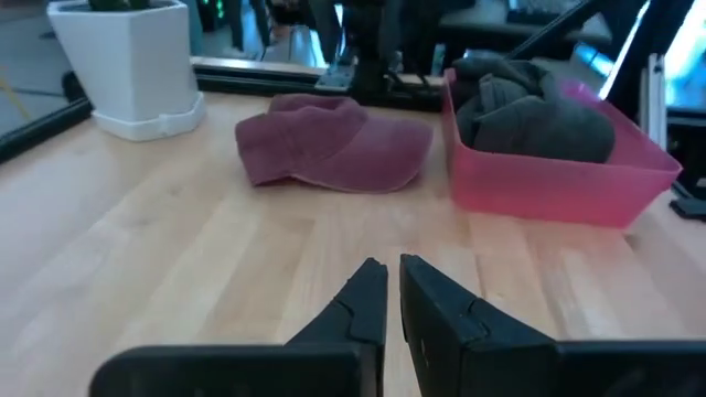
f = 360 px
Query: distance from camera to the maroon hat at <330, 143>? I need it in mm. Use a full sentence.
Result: In this image, the depth of the maroon hat at <330, 143> is roughly 361mm.
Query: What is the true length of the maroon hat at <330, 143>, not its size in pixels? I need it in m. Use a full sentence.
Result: Judging from the image, the maroon hat at <330, 143> is about 0.193m long.
